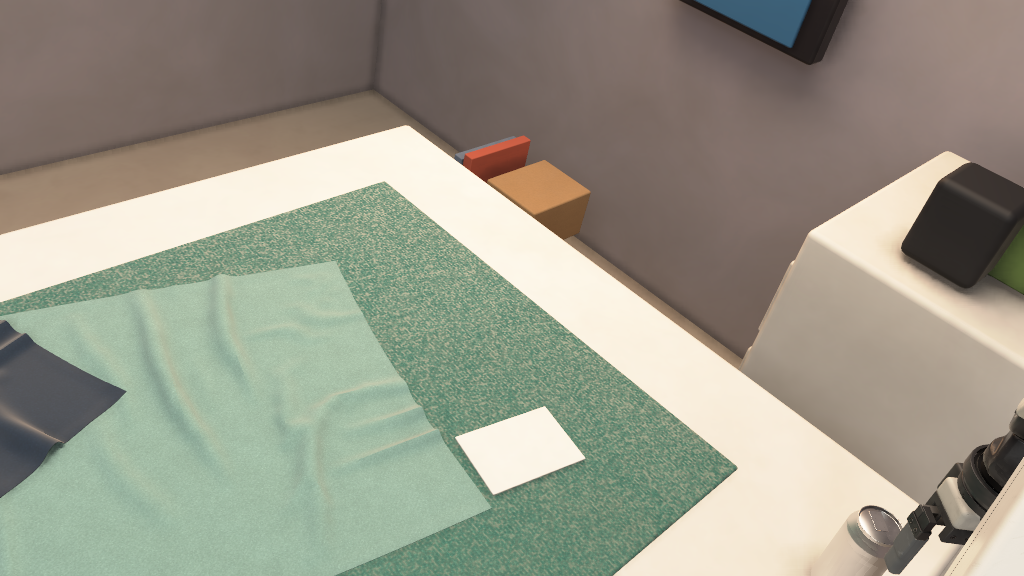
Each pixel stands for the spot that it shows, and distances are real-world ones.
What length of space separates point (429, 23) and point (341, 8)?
315 mm

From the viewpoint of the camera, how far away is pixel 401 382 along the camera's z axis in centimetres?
104.1

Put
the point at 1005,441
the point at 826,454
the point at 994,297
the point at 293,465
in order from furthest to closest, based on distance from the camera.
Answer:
the point at 994,297
the point at 826,454
the point at 293,465
the point at 1005,441

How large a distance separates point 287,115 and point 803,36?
180.1 centimetres

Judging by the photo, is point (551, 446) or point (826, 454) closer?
point (551, 446)

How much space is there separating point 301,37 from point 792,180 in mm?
1703

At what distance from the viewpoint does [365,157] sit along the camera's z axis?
144.1 centimetres

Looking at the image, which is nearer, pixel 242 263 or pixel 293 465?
pixel 293 465

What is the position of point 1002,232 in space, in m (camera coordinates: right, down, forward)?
(0.691, -0.078, 1.196)

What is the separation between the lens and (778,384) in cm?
147.2

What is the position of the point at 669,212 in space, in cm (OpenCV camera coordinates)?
(44.7, -21.4, 241.1)

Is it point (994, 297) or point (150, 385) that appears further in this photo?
point (994, 297)

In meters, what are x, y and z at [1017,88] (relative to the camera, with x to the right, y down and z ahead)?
(1.002, -0.395, 1.683)

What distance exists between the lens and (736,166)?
220.3 centimetres

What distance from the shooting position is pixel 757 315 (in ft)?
7.59

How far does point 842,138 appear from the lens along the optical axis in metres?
1.97

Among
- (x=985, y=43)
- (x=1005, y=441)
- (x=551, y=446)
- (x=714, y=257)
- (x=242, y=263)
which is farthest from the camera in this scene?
(x=714, y=257)

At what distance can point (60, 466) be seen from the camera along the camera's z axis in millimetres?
871

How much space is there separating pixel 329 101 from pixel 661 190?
1.35 meters

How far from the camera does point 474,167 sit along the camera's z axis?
2216mm

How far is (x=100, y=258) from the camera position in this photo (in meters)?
1.13

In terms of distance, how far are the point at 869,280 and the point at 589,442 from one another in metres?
0.55

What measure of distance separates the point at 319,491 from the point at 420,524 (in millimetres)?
112
